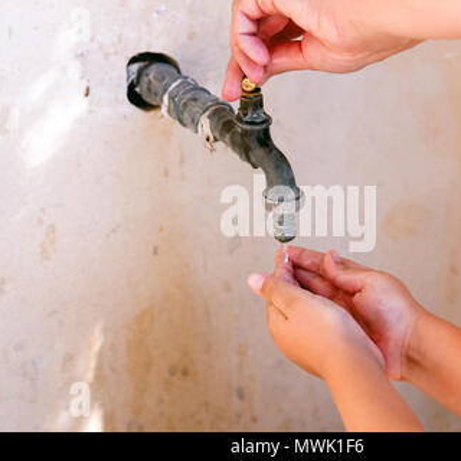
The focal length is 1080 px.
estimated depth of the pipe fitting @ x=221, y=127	78 centimetres.
